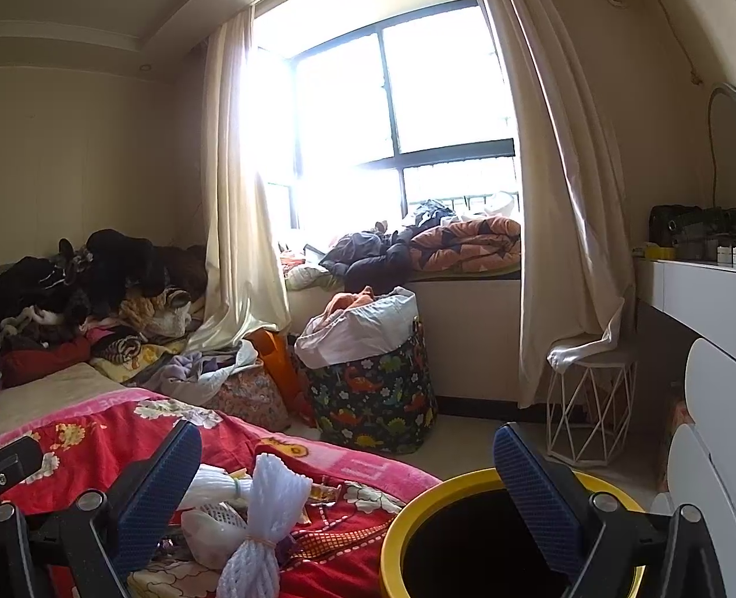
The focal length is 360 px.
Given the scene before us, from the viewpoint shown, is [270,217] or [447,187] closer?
[270,217]

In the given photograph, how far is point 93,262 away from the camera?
1459 mm

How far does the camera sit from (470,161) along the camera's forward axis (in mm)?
2126

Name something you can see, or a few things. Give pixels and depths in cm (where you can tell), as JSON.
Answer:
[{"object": "dinosaur-print basket", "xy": [374, 391], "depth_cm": 128.3}, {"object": "foam net", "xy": [264, 531]}, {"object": "white wire stool", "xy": [590, 402]}, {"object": "yellow-rimmed black bin", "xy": [490, 566], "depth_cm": 35.4}]

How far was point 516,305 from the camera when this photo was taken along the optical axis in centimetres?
141.7

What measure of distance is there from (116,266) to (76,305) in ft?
1.002

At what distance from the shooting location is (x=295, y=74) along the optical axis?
8.858ft

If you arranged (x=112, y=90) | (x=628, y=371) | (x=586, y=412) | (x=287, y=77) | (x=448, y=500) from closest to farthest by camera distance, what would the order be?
(x=448, y=500), (x=628, y=371), (x=586, y=412), (x=112, y=90), (x=287, y=77)

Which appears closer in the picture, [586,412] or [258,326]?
[586,412]

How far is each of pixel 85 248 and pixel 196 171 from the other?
105.7 cm

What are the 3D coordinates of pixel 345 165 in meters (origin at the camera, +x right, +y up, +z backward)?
(-0.157, 1.010, -2.568)

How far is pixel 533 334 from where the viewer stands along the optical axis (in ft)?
4.070

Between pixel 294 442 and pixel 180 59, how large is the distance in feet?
10.236

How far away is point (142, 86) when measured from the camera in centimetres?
221.8

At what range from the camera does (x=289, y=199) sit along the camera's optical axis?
2.787m

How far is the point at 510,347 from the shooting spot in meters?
1.449

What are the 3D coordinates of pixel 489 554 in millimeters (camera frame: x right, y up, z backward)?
(164, -326, -356)

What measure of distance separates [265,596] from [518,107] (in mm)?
1510
